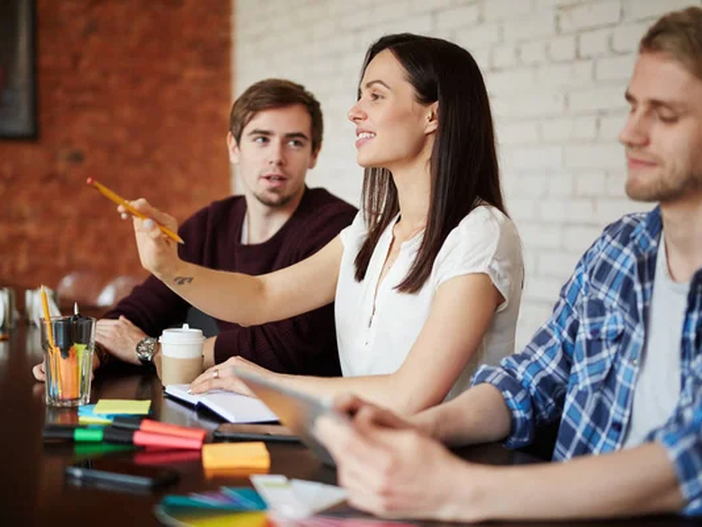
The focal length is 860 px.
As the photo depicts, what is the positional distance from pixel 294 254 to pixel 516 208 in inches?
41.0

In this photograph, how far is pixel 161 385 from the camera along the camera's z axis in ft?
5.47

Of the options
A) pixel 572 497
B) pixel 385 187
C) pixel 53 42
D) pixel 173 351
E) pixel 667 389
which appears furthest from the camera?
pixel 53 42

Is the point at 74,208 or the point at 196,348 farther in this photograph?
the point at 74,208

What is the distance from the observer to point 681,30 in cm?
117

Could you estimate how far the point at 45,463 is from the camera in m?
1.15

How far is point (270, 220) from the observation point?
2506 mm

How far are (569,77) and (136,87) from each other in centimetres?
278

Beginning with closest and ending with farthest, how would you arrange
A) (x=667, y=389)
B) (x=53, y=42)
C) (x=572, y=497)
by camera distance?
(x=572, y=497)
(x=667, y=389)
(x=53, y=42)

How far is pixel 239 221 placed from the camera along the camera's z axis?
2.59 m

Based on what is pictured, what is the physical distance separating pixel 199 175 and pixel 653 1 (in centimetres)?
307

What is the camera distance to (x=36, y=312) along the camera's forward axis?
2.50m

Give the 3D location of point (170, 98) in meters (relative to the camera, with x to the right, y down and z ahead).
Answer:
(-1.03, -0.94, 4.91)

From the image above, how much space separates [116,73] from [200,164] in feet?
2.25

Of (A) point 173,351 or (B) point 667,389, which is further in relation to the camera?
(A) point 173,351

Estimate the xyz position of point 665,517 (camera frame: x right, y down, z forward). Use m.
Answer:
(0.35, 0.29, 0.97)

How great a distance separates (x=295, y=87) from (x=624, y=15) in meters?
1.03

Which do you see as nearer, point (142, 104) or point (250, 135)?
point (250, 135)

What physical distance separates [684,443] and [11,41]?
4.21 meters

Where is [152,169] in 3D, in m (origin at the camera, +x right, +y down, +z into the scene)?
(-1.12, -0.53, 4.87)

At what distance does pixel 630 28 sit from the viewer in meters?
2.61

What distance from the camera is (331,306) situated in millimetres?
2172

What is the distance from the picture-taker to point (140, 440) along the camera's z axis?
1.22 m
